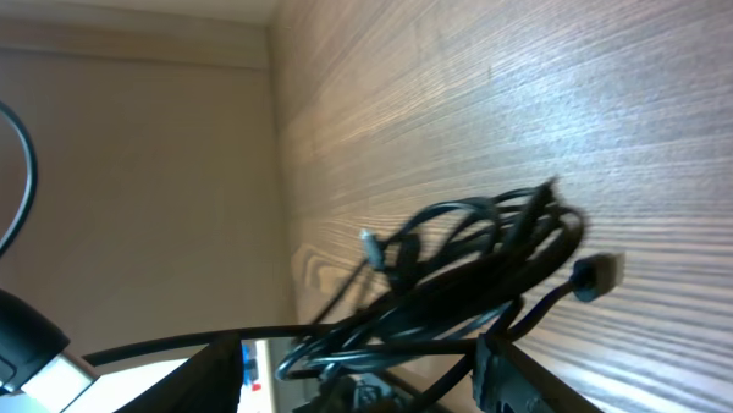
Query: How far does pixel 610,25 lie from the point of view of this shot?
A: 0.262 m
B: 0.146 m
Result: A: 0.262 m
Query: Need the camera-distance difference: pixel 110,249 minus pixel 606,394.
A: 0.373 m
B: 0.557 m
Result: B: 0.557 m
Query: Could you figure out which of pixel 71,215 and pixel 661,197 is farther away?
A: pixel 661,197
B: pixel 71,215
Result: B: pixel 71,215
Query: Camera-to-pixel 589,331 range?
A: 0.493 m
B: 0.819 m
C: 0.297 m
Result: C: 0.297 m
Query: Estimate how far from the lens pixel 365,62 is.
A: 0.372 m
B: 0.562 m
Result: B: 0.562 m
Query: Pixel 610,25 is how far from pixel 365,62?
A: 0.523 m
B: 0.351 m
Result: B: 0.351 m
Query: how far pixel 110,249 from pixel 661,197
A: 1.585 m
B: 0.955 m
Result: B: 0.955 m
